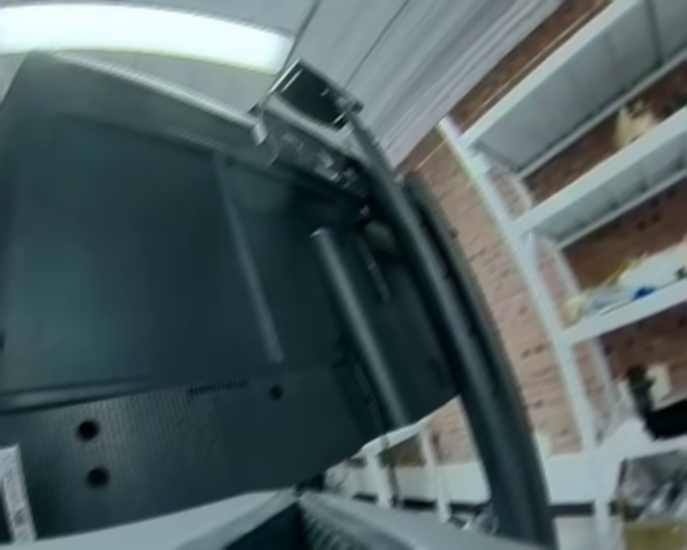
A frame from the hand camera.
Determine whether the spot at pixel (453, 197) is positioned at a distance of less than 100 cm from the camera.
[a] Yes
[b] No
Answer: [b] No
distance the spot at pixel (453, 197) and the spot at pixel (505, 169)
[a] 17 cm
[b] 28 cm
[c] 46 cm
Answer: [c] 46 cm
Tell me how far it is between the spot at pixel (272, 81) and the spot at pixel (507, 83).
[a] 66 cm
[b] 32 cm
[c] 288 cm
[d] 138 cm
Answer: [d] 138 cm
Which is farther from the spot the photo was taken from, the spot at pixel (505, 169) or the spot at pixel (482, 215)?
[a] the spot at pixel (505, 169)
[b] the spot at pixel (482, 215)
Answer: [b] the spot at pixel (482, 215)
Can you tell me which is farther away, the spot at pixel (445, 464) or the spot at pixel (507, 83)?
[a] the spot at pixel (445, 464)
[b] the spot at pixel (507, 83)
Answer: [a] the spot at pixel (445, 464)
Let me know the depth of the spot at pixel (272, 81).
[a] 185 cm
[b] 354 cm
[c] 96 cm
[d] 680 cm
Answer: [a] 185 cm
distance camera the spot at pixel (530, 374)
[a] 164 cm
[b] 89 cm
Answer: [a] 164 cm
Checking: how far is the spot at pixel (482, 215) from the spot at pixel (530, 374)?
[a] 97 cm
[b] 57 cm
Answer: [a] 97 cm
